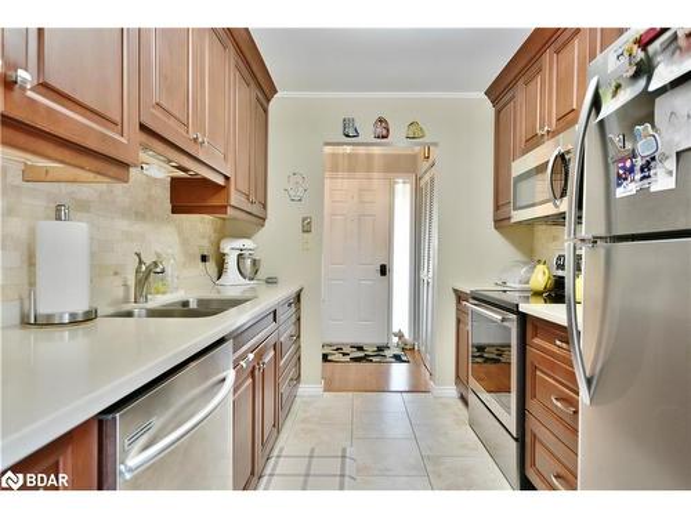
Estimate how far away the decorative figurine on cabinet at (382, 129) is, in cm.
323.8
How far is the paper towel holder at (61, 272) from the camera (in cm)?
117.8
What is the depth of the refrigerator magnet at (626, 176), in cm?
107.4
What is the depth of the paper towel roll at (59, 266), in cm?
117.5
